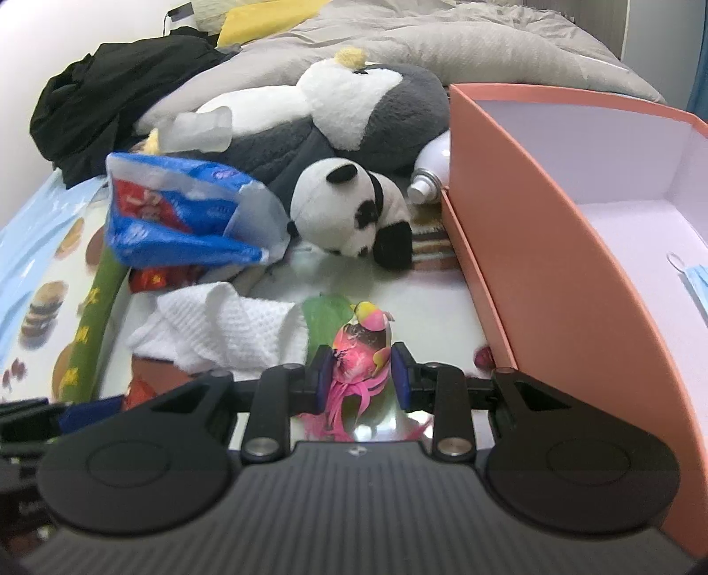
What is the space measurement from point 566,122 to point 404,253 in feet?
0.557

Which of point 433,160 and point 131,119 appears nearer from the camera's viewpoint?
point 433,160

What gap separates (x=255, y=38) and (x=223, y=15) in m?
0.425

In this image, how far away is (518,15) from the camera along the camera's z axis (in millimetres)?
747

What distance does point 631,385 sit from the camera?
0.066m

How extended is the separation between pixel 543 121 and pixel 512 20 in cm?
85.4

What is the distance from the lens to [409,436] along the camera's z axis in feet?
0.529

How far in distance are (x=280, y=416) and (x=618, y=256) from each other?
0.289 metres

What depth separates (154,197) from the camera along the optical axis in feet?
0.656

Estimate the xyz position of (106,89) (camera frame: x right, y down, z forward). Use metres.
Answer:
(-0.499, -0.363, 0.428)

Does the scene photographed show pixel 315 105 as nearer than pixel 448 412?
No

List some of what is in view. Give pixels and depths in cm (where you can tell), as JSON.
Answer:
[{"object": "blue face mask", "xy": [695, 283]}, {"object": "white spray bottle", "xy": [429, 176], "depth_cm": 25.3}, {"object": "open salmon-pink box", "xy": [552, 247], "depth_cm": 10.9}, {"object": "small pink tasselled toy", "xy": [361, 354], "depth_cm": 13.8}, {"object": "large grey-and-white plush", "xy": [336, 105], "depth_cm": 24.8}, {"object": "small panda plush", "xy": [349, 217], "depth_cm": 19.0}]

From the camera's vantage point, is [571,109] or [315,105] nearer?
[571,109]

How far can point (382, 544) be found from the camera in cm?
3.4

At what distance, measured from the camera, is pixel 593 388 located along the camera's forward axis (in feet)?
0.282

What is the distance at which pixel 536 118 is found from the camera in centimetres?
19.8

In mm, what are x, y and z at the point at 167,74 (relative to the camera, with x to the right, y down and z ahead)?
(-407, -422, 516)

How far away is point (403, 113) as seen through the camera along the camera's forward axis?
0.248 metres
